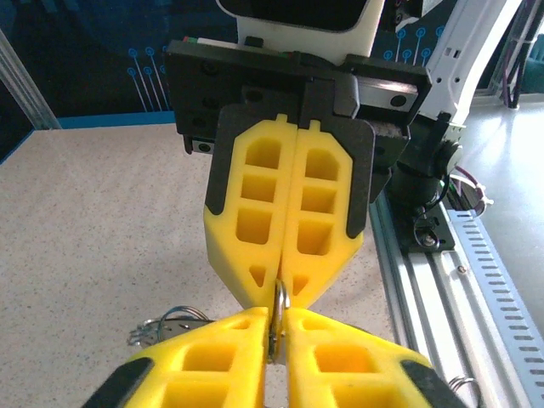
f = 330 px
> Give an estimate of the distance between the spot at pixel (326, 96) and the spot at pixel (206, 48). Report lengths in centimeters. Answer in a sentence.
Between the spot at pixel (326, 96) and the spot at pixel (206, 48), the distance is 4.6 cm.
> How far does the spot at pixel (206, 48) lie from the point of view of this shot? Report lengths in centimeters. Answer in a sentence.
The distance between the lens and the spot at pixel (206, 48) is 11.7 cm.
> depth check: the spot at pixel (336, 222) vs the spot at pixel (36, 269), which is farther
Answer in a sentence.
In this photo, of the spot at pixel (336, 222) and the spot at pixel (36, 269), the more distant one is the spot at pixel (36, 269).
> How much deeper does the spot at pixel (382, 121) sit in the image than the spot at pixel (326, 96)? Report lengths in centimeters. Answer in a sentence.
Measured from the camera, the spot at pixel (382, 121) sits behind the spot at pixel (326, 96) by 3.1 cm.
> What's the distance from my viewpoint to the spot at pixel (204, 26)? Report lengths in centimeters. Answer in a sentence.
Relative to the camera, the spot at pixel (204, 26) sits at a depth of 63.6 cm.
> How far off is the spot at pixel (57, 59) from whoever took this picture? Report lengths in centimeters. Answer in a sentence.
The estimated depth of the spot at pixel (57, 59) from the camera is 69.4 cm.
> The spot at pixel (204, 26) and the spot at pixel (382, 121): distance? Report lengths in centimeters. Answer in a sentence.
The segment joining the spot at pixel (204, 26) and the spot at pixel (382, 121) has a length of 60.6 cm.
